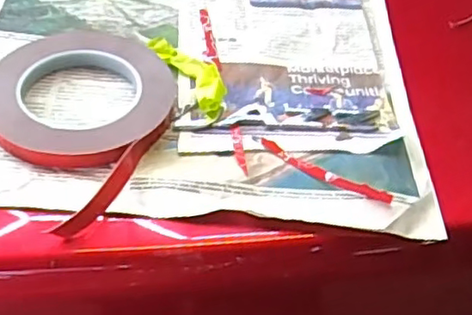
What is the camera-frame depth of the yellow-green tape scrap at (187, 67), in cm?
44.3
